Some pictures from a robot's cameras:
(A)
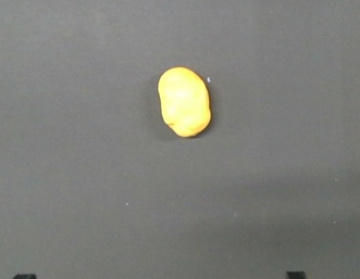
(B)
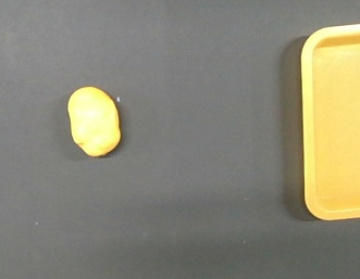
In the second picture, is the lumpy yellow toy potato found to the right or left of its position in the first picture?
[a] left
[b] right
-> [a]
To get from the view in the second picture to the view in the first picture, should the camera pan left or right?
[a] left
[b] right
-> [a]
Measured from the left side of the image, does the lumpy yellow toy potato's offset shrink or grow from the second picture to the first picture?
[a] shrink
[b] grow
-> [b]
